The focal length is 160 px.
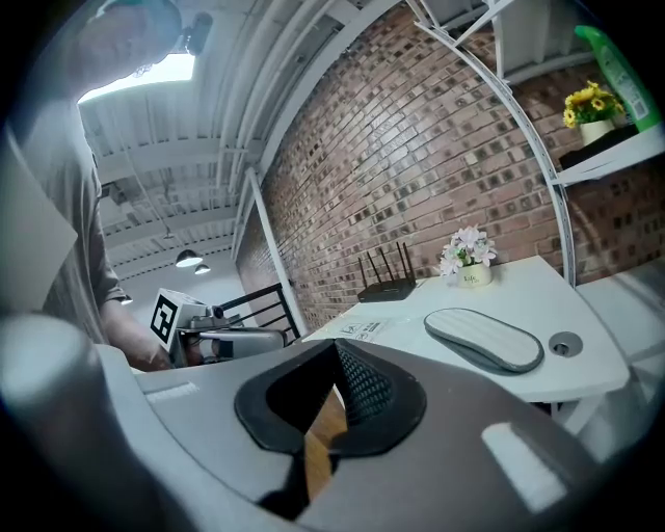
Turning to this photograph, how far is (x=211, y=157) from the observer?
132.2 centimetres

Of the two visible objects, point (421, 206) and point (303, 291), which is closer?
point (421, 206)

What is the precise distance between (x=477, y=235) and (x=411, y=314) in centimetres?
31.8

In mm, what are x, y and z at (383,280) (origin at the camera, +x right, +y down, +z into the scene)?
(310, 133, 933)

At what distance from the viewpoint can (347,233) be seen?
1.059m

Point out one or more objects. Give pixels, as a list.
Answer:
- clear plastic bag (364, 328)

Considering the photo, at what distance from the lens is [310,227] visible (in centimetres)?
135.9

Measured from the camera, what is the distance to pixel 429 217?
65.9cm

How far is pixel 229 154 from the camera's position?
1.570m

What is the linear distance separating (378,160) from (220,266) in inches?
177.49

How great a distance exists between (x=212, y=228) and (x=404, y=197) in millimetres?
4145

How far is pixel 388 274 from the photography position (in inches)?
35.63

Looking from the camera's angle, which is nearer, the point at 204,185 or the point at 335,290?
the point at 335,290

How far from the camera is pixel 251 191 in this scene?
222.5 cm

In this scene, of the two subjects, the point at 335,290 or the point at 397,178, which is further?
the point at 335,290

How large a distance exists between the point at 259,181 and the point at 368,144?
168.3cm

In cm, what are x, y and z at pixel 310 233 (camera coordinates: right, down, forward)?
(-19.8, -21.9, 137.3)

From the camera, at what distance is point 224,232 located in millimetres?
3716
